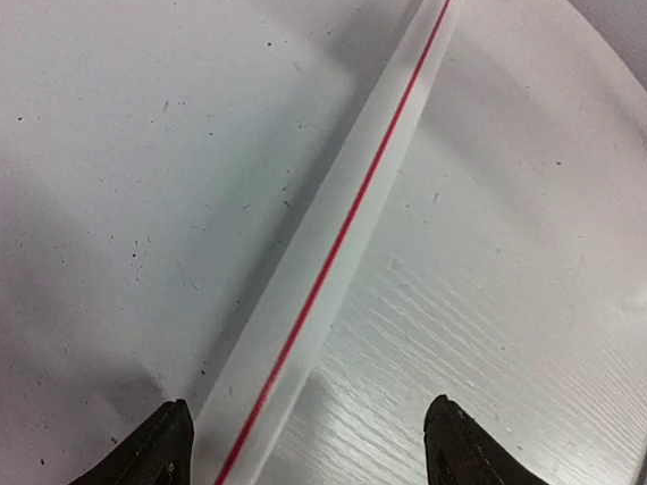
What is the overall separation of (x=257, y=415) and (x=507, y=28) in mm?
328

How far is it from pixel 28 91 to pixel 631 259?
390 mm

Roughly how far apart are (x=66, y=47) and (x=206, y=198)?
4.29 inches

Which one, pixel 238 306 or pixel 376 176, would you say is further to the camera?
pixel 376 176

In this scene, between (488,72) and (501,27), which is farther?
(501,27)

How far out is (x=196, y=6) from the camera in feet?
0.559

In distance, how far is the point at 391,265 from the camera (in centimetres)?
16.0

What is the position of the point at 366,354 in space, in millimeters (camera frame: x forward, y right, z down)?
(146, 17, 44)

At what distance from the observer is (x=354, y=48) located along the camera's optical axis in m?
0.194

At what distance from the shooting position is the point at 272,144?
16.0 cm

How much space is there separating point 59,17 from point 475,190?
23.7 cm

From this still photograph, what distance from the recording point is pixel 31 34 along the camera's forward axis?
135 millimetres

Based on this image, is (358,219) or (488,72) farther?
(488,72)

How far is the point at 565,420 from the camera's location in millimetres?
168

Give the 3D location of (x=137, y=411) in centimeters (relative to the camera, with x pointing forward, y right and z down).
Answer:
(11.3, -6.3, 5.9)

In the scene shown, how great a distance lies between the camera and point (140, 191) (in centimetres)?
13.6

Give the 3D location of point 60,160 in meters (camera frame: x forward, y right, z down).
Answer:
(0.127, -0.105, -0.032)

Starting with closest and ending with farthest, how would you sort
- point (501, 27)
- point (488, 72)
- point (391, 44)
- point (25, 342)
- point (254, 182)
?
point (25, 342)
point (254, 182)
point (391, 44)
point (488, 72)
point (501, 27)

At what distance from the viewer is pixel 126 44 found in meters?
0.151

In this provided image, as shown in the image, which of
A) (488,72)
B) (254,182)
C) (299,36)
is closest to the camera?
(254,182)

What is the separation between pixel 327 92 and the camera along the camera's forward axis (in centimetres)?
17.8

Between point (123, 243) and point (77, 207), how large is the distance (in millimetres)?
24

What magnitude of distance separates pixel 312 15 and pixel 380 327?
0.170 meters
